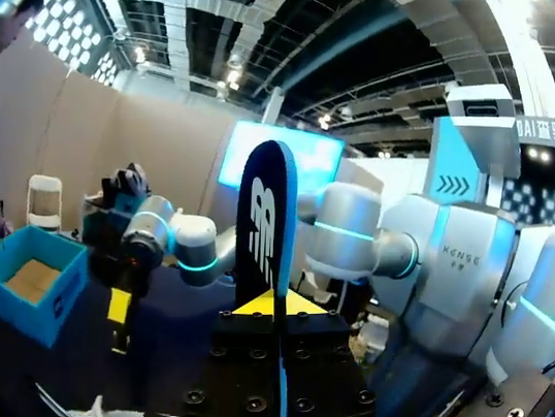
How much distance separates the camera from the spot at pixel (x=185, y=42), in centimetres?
Somewhere near 387.3 cm.
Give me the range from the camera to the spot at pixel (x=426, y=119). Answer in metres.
Approximately 4.742 m.
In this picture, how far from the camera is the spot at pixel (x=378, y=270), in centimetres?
About 43.0 cm from the camera.
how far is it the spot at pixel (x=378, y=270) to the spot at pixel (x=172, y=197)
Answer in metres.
Roughly 2.143 m.
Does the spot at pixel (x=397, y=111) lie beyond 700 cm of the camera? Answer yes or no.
No
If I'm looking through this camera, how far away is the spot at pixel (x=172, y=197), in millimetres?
Somewhere near 2103 mm.
